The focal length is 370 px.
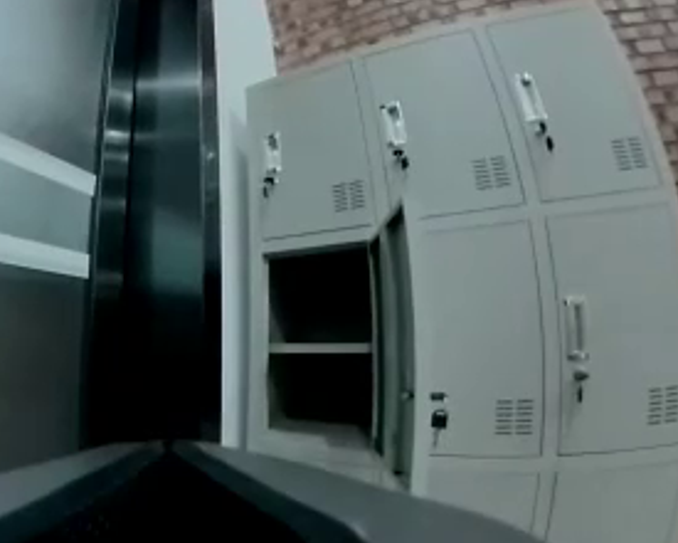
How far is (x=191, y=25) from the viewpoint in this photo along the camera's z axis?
2.552 feet

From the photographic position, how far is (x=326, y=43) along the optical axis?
1395 millimetres

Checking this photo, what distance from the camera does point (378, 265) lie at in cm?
79.3

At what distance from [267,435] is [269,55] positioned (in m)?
1.35

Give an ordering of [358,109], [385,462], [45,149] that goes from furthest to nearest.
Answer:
[358,109], [385,462], [45,149]

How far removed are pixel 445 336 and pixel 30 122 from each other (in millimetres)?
899

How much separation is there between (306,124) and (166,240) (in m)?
0.44

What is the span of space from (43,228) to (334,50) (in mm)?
1284

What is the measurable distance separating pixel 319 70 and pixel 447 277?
0.58 m

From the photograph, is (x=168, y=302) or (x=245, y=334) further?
(x=245, y=334)

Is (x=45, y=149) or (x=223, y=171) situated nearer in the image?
(x=45, y=149)

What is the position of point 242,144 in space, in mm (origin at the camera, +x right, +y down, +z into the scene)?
(-237, -339, 943)

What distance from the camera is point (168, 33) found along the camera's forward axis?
79.5 centimetres

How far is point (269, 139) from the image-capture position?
2.960ft

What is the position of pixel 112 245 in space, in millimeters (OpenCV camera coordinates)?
(-476, -54, 693)

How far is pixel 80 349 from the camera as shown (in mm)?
599

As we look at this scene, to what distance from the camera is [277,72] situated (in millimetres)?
1410

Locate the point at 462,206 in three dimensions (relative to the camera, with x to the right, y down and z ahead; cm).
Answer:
(24.5, -12.4, 77.8)

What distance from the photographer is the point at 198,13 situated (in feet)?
2.56

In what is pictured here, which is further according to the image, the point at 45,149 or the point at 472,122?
the point at 472,122

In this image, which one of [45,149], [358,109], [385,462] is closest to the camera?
[45,149]

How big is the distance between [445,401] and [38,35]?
1.11 metres

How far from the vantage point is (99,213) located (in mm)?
665
